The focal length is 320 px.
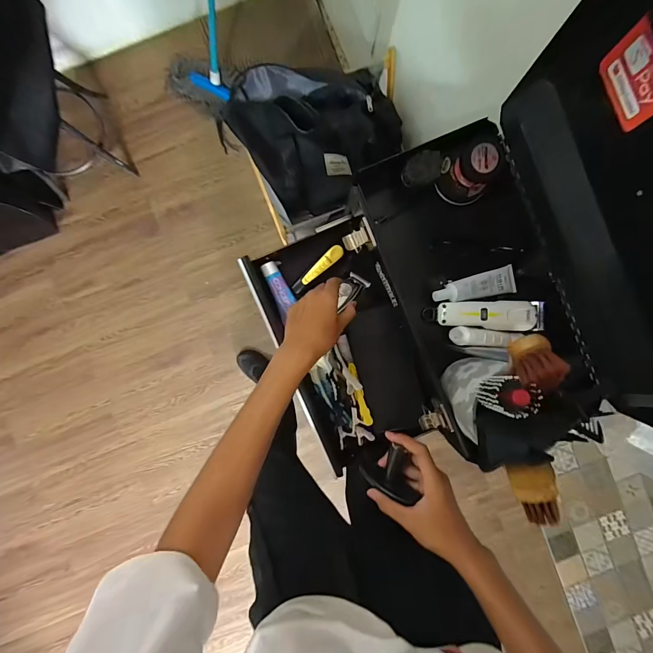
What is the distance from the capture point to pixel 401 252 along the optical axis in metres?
0.529

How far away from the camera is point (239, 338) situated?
1.458 meters

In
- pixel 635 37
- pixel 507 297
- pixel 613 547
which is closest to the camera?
pixel 635 37

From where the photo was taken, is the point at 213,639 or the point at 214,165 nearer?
the point at 213,639

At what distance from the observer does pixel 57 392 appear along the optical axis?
1.413m

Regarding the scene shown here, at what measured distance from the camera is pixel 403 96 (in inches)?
31.72

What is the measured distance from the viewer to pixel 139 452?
146.9 cm

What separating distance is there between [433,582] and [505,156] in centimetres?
56.4

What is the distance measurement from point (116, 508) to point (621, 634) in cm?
246.2

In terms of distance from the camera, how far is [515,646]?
0.332 m

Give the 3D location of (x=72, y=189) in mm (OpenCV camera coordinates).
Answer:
(-1073, -580, 1335)

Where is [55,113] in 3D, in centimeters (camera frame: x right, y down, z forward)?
(-79.5, -62.6, 92.8)

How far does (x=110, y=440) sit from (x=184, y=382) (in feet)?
1.478

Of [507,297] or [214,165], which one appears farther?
[214,165]

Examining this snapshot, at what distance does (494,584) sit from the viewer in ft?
1.179

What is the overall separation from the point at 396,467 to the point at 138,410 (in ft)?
4.418

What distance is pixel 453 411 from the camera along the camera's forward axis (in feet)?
1.480

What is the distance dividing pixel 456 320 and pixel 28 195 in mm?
1609

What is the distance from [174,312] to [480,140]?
130.3cm

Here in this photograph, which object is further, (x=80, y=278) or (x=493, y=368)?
(x=80, y=278)

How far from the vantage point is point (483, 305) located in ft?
1.551

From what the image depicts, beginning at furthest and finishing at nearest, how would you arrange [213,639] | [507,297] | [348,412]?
[213,639] → [348,412] → [507,297]

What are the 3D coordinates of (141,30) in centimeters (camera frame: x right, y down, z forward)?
(-78.6, -125.6, 134.3)
